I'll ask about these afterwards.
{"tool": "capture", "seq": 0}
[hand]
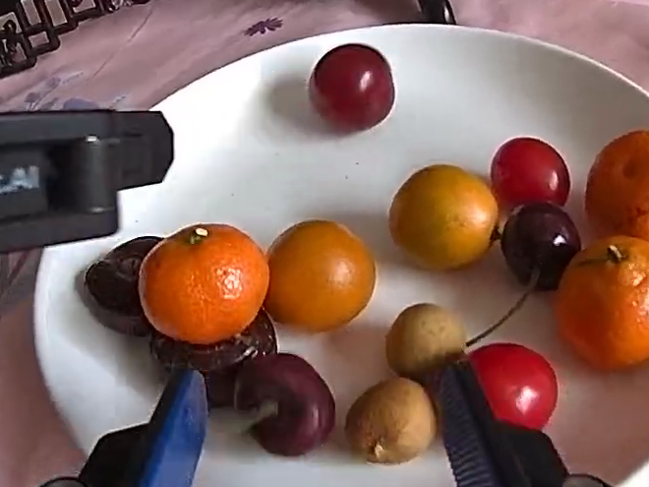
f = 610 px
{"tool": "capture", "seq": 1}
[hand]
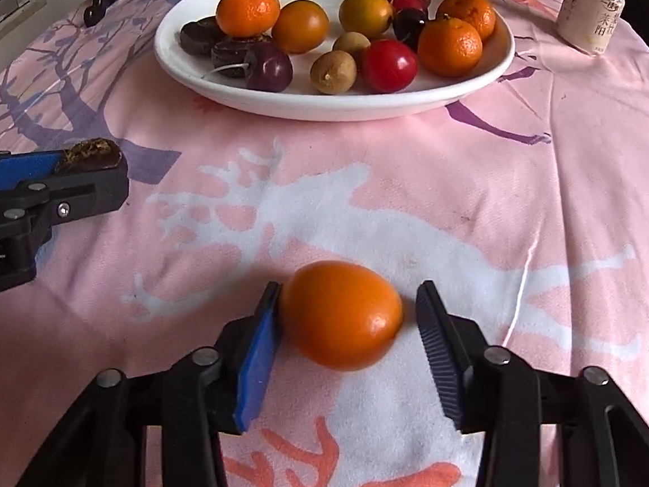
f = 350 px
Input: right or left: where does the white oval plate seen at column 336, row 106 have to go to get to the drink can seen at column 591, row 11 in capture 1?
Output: right
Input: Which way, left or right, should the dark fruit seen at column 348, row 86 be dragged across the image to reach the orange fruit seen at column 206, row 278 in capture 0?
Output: left
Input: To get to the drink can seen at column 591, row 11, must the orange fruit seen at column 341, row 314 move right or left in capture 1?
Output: right
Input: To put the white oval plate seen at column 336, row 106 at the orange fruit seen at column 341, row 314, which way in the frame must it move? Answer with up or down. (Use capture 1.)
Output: down
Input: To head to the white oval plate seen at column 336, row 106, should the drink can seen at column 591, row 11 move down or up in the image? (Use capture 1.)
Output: down
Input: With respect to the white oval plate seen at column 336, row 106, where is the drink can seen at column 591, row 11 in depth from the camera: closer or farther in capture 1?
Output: farther
